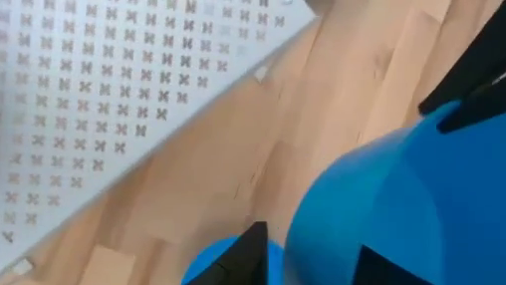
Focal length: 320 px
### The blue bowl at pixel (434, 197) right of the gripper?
yes

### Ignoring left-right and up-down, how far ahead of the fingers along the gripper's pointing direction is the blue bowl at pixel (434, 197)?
4.8 cm

